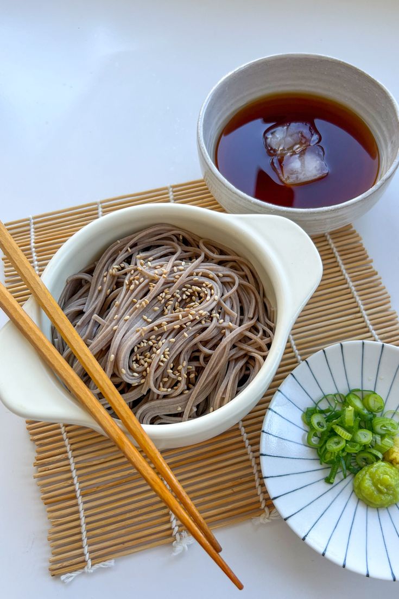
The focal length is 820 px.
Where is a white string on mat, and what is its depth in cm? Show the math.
Location: (70, 457)
Endpoints: (32, 217), (88, 571)
Span in pixels = sqrt((88 - 32)^2 + (571 - 217)^2) = 358 px
Actual span: about 20.1 cm
Depth = focal length * actual span / span in pixels = 820 * 20.1 / 358 = 46.0 cm
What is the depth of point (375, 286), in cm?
52.8
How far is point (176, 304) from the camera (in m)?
0.46
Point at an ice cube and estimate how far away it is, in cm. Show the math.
Location: (301, 166)
Endpoints: (275, 170), (324, 162)
Span in pixels = sqrt((324 - 275)^2 + (170 - 162)^2) = 50 px
Actual span: about 3.2 cm
Depth = focal length * actual span / span in pixels = 820 * 3.2 / 50 = 52.5 cm
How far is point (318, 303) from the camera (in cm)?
52.3
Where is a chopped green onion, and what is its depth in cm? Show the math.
Location: (350, 430)
Endpoints: (308, 442), (398, 416)
Span in pixels = sqrt((398 - 308)^2 + (442 - 416)^2) = 94 px
Actual span: about 5.4 cm
Depth = focal length * actual span / span in pixels = 820 * 5.4 / 94 = 47.1 cm
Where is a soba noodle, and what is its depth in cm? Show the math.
Location: (169, 323)
Endpoints: (65, 285), (265, 355)
Span in pixels = sqrt((265 - 65)^2 + (355 - 285)^2) = 212 px
Actual span: about 11.7 cm
Depth = focal length * actual span / span in pixels = 820 * 11.7 / 212 = 45.3 cm
